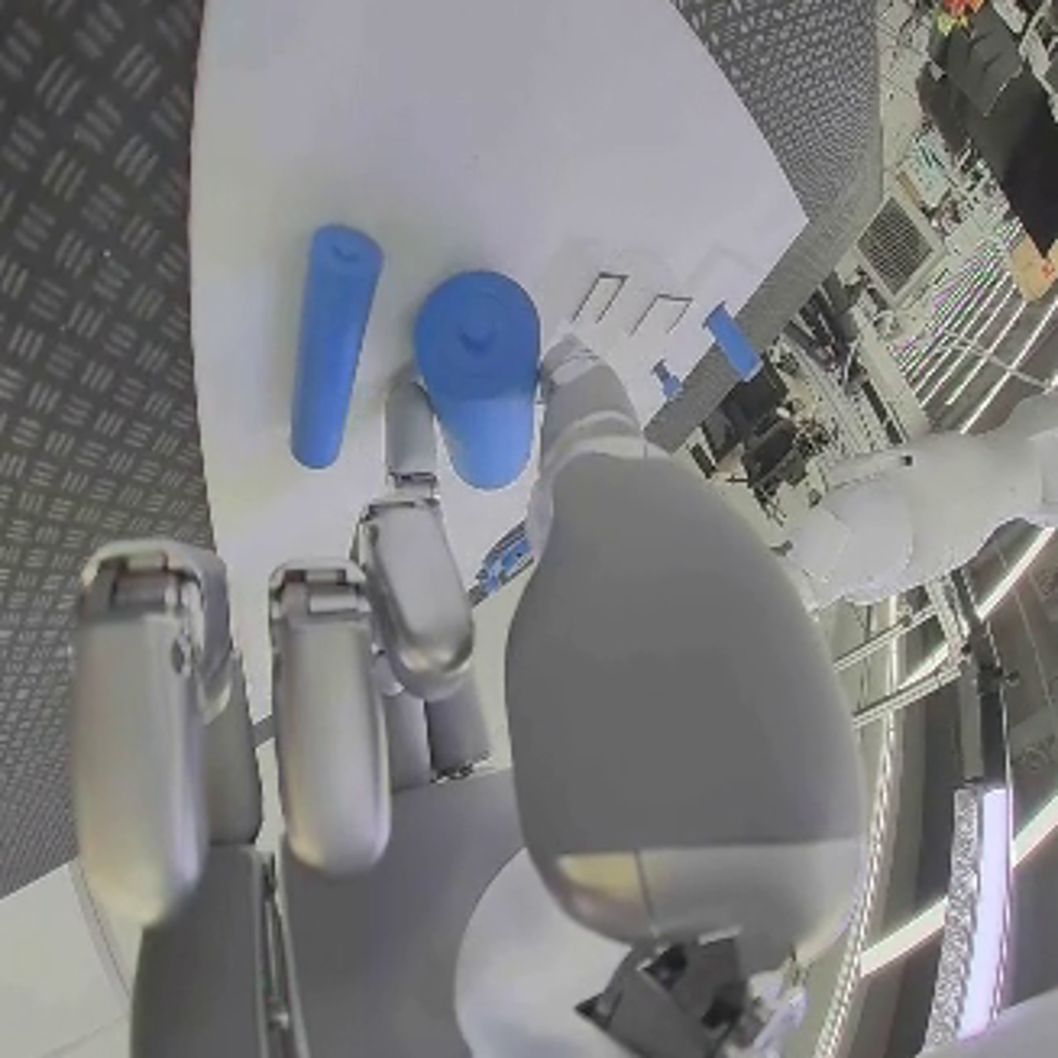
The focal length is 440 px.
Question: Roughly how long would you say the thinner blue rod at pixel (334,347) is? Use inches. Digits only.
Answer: 1.9

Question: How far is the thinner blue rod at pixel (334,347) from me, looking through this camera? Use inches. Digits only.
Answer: 3.3

